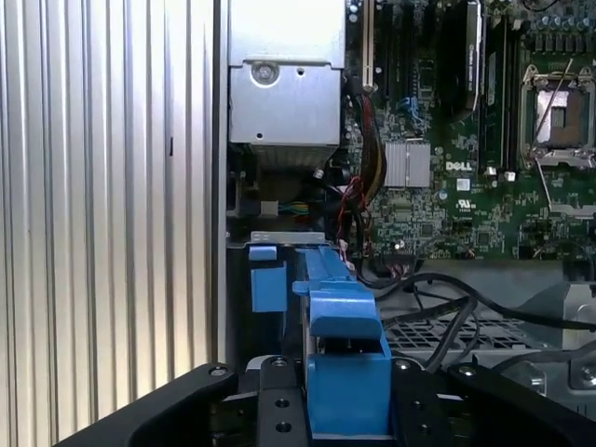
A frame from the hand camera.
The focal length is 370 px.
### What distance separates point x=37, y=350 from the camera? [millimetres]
It's 364 mm away.

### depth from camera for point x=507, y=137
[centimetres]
Point x=507, y=137 sits about 34.5 cm away.

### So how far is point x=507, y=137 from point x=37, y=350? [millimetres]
Estimated: 503 mm.

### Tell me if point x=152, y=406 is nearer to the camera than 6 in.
Yes.

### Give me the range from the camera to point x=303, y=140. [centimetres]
I'd estimate 21.0 cm.

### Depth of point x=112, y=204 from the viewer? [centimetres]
Estimated at 36.7 cm.

